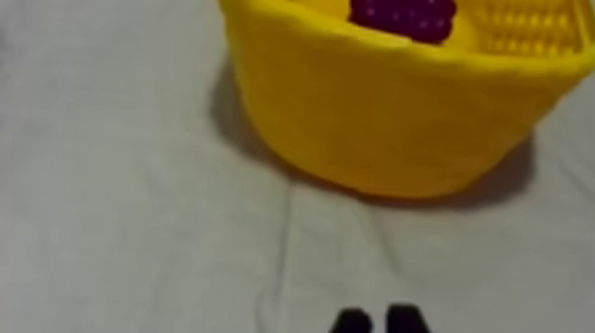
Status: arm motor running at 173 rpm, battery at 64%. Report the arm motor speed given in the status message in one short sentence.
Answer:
The arm motor is running at 173 rpm.
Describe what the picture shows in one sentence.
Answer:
A yellow basket with a bumpy purple object inside sits on a pale cloth, with two dark gripper tips at the bottom edge.
How far does pixel <415, 125> lie from the point of view of this shot, in millimeters?
Answer:
273
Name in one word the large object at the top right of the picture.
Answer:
Basket
How far apart, point to point, are the yellow lattice basket near <392, 115> and pixel <226, 84>, in millimeters?
Answer:
131
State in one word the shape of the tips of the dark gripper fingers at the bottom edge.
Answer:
Rounded
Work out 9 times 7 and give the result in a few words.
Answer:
It is 63.
